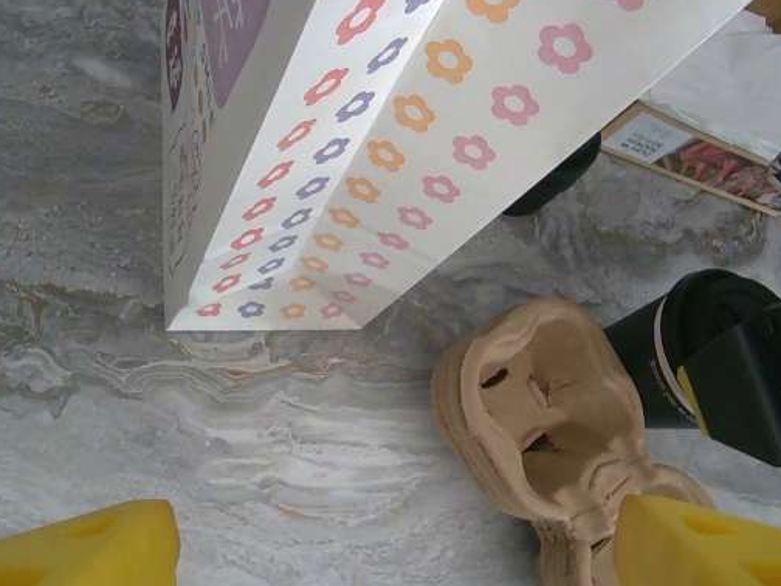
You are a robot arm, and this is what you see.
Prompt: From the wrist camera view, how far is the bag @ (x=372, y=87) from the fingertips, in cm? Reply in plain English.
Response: It measures 13.2 cm.

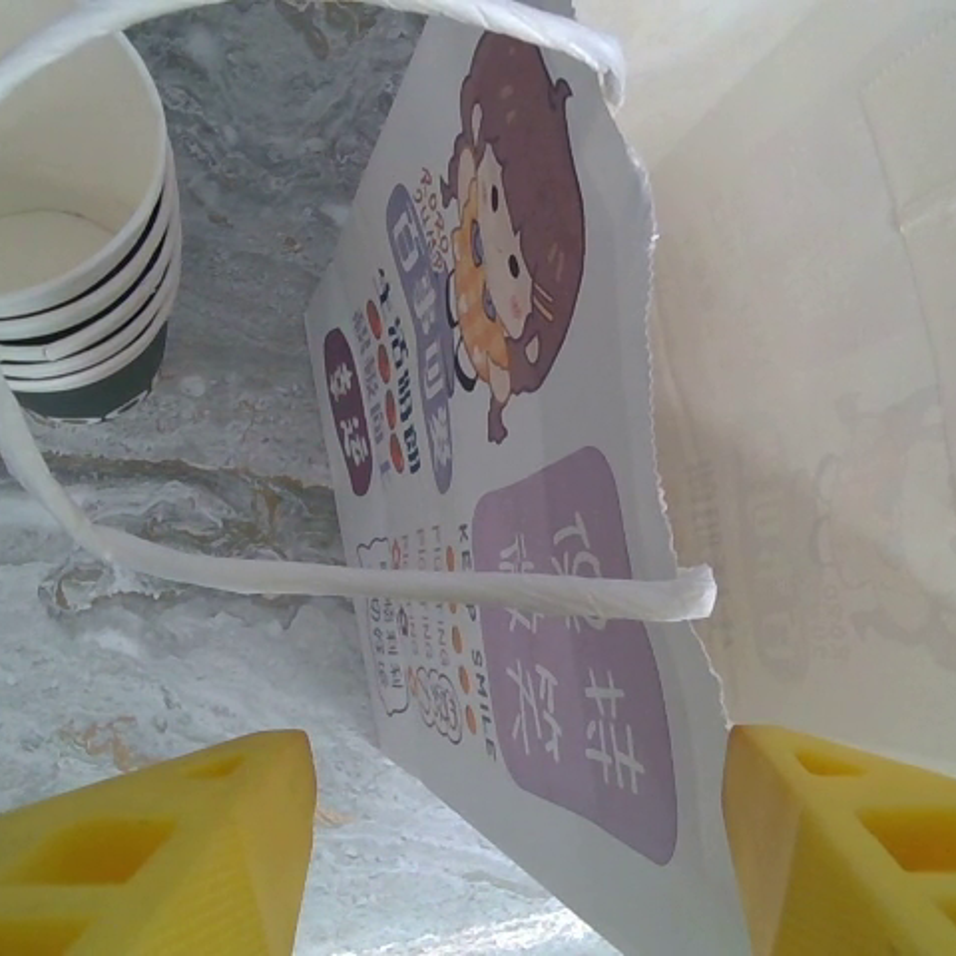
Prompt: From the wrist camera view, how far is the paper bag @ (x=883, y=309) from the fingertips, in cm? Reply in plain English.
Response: It measures 17.9 cm.

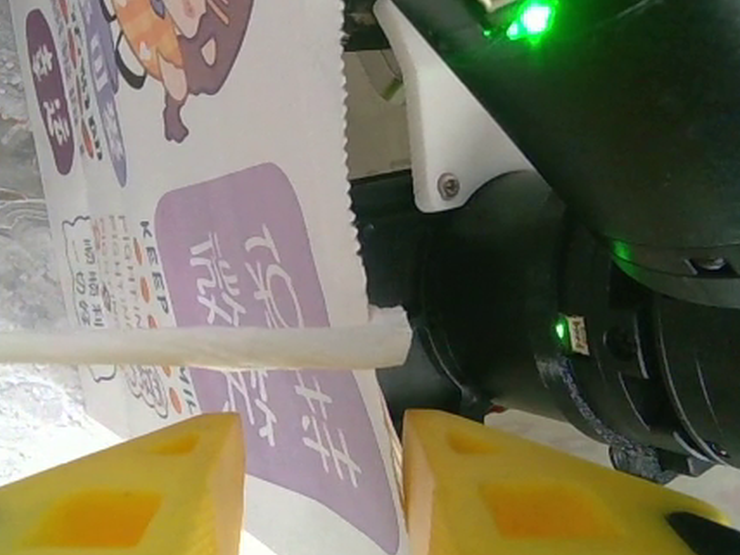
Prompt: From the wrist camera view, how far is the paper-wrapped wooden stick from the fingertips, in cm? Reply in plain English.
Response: It measures 1.8 cm.

